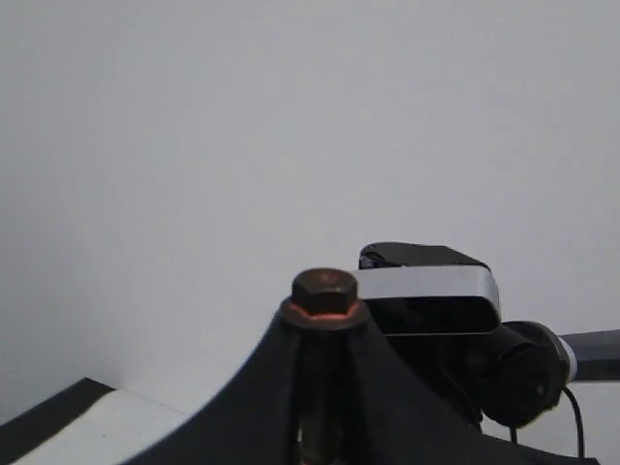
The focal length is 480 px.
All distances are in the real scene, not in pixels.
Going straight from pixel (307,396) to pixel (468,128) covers 0.550 metres.
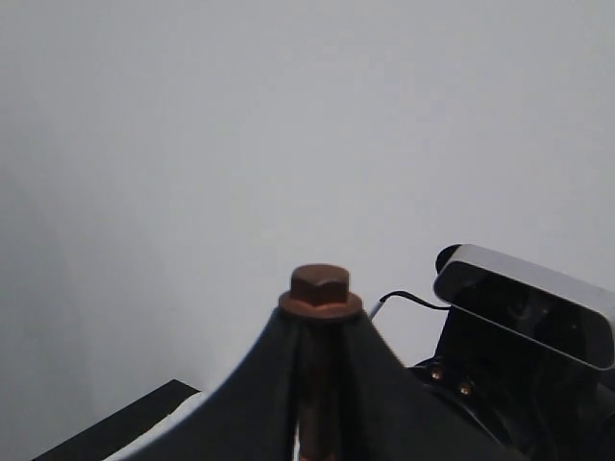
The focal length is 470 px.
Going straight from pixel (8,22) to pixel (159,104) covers 0.346 metres.
